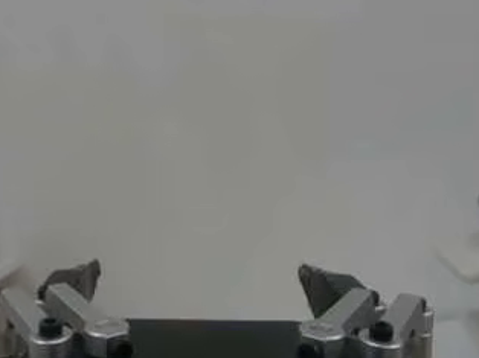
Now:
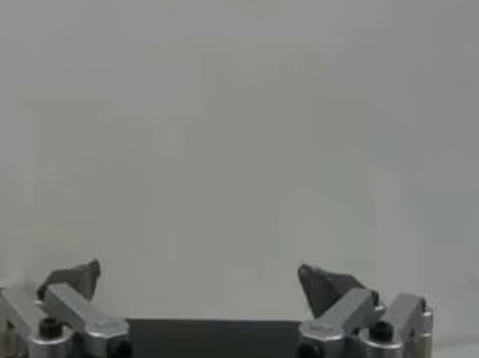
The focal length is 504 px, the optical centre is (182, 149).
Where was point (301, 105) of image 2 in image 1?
[285, 92]
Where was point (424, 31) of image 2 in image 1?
[405, 18]
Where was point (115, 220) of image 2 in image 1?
[105, 204]
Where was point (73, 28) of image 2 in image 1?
[62, 16]
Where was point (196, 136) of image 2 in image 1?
[183, 122]
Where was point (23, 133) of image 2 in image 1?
[14, 120]
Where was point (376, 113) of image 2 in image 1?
[358, 99]
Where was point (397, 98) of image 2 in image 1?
[378, 84]
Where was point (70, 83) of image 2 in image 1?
[60, 70]
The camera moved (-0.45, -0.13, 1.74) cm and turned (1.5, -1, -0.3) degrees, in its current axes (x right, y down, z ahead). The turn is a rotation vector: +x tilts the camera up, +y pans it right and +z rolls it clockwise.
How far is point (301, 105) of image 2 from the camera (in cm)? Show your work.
Match in image 1: (285, 92)
Lens distortion: small
With the camera's turn undone = (285, 92) rotated by (-1.5, 1, 0.3) degrees = (294, 106)
Parallax in x = 294 - 301 = -7 px, too small to triangulate
Estimated depth ≈ 71.0 cm
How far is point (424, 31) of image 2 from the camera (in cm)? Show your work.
Match in image 1: (405, 18)
Lens distortion: small
With the camera's turn undone = (405, 18) rotated by (-1.5, 1, 0.3) degrees = (415, 32)
Parallax in x = 415 - 424 = -9 px, too small to triangulate
Estimated depth ≈ 67.2 cm
